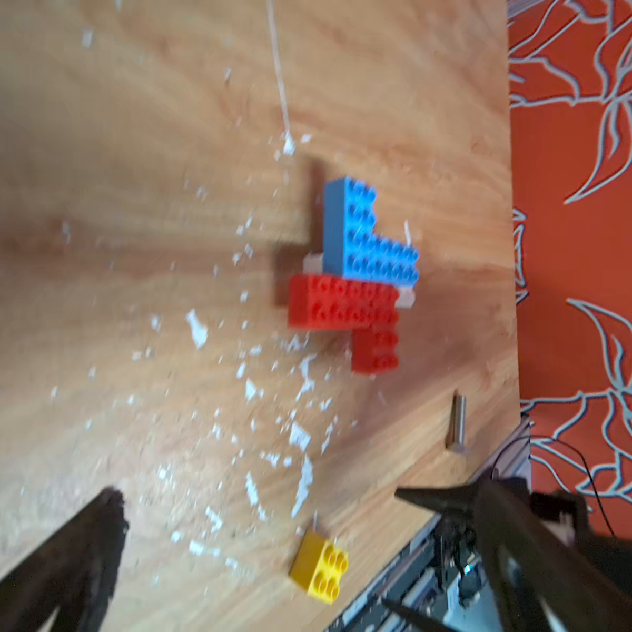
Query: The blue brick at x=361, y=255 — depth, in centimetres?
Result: 24.2 centimetres
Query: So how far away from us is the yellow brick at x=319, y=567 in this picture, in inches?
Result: 9.4 inches
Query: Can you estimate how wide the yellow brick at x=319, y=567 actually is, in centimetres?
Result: 3.5 centimetres
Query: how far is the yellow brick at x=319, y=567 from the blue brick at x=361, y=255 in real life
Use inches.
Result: 7.8 inches
